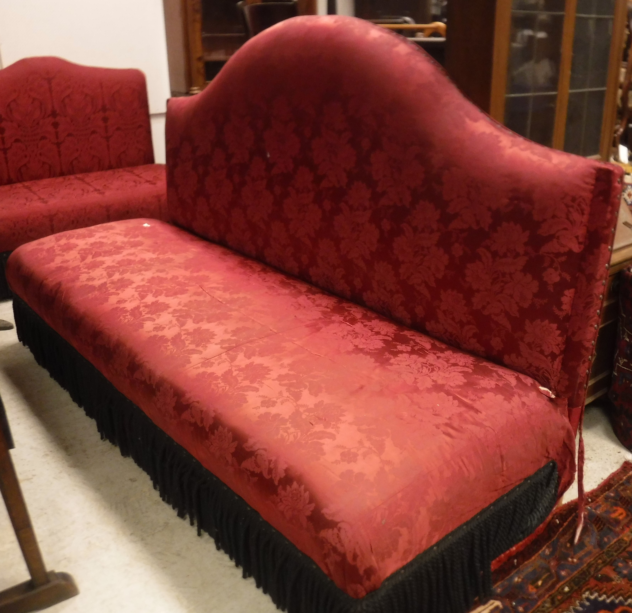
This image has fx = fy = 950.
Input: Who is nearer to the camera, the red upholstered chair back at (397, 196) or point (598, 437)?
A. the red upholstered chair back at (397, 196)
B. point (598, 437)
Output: A.
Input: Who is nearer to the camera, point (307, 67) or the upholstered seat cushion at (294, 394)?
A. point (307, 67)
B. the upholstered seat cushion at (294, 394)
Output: B.
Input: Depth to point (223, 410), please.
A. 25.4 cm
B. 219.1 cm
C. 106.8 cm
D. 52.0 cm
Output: B.
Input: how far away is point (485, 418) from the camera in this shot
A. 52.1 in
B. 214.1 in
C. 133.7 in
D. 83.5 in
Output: D.
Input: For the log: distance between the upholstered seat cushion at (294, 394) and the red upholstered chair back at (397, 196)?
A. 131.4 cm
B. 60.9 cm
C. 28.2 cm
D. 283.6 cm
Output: B.
